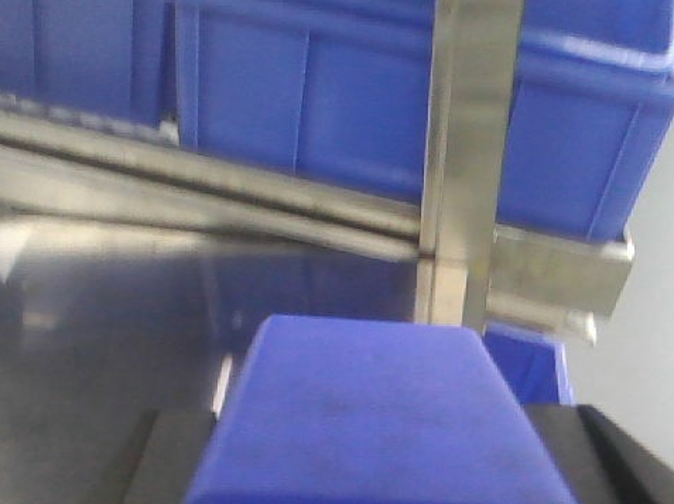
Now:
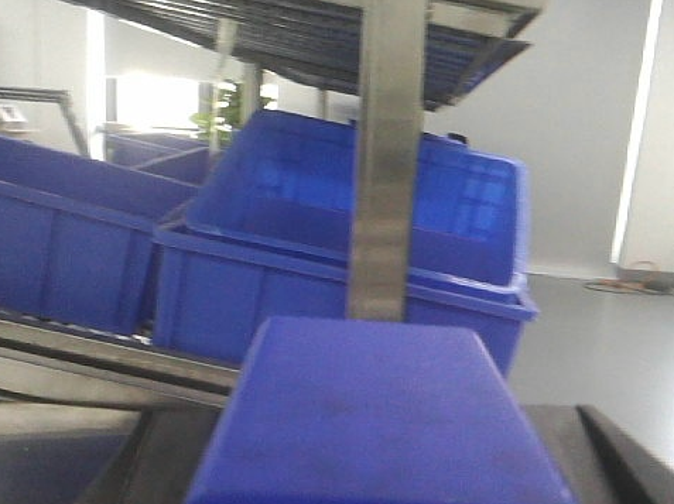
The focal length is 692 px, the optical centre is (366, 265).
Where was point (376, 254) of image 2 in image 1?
[475, 14]
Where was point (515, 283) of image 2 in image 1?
[671, 51]
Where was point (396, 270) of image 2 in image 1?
[503, 38]
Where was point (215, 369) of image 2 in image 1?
[257, 179]
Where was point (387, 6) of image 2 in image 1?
out of view
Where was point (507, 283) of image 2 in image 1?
[653, 53]
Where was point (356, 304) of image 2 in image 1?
[443, 89]
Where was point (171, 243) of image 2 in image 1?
[185, 1]
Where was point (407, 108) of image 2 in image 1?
out of view
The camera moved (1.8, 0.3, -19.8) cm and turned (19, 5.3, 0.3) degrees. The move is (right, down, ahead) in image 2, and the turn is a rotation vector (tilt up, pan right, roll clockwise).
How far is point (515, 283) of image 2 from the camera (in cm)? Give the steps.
Match in image 1: (671, 51)
Lens distortion: small
Without the rotation = (671, 51) rotated by (-19, -5.3, -0.3) degrees = (585, 289)
Disparity in x = 585 - 515 = 70 px
Pixels from centre = 585 - 366 = 219 px
Depth = (focal length · move right - pixels from centre · move ahead) / disparity = (692 · 1.8 - 219 · (-19.8)) / 70 = (1245.6 - (-4336.2)) / 70 = 5581.8 / 70 = 79.7 cm
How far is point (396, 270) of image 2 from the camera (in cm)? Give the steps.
Match in image 1: (503, 38)
Lens distortion: small
Without the rotation = (503, 38) rotated by (-19, -5.3, -0.3) degrees = (431, 276)
Disparity in x = 431 - 396 = 35 px
Pixels from centre = 431 - 366 = 65 px
Depth = (focal length · move right - pixels from centre · move ahead) / disparity = (692 · 1.8 - 65 · (-19.8)) / 35 = (1245.6 - (-1287)) / 35 = 2532.6 / 35 = 72.4 cm
